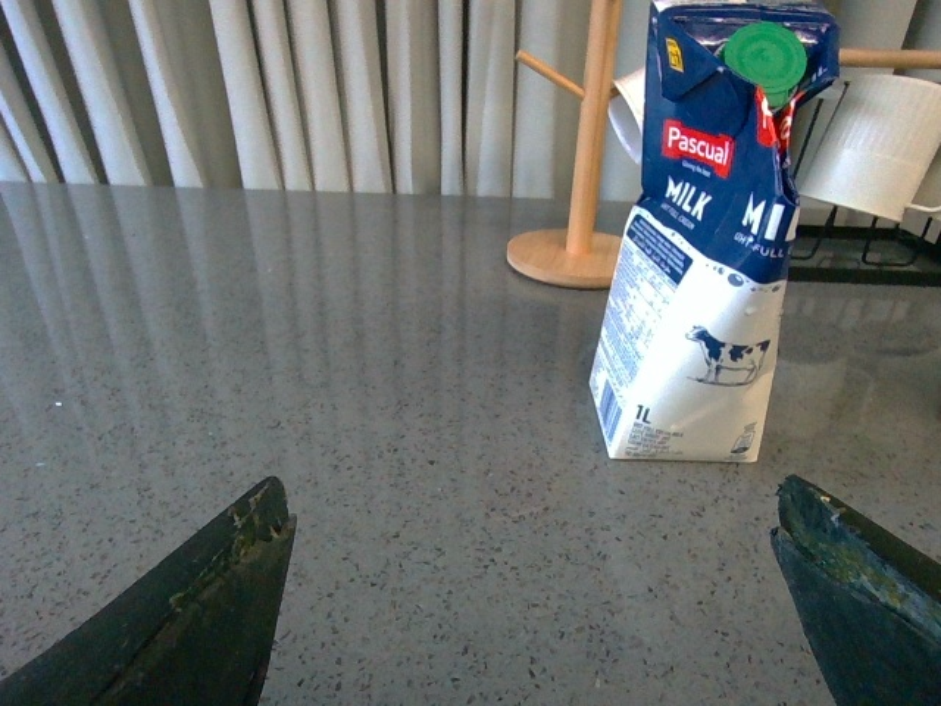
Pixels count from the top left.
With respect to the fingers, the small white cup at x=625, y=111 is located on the right.
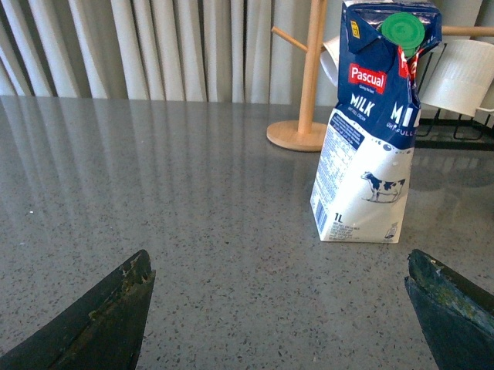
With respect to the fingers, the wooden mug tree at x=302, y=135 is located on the right.
